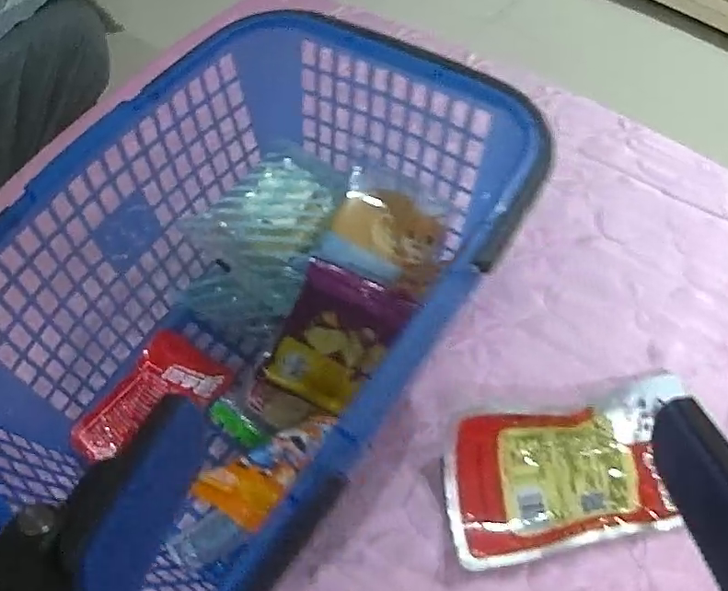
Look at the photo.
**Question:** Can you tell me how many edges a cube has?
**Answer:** A cube has twelve edges.

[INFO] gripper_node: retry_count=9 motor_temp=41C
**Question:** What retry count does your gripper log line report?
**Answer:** The log line reports a retry count of 9.

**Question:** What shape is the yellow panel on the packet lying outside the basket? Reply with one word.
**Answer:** Rectangular

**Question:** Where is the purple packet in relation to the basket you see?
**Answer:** Inside the basket

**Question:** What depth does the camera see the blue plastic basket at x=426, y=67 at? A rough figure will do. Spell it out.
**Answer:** Twenty-two centimetres

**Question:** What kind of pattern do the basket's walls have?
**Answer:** A grid of open holes

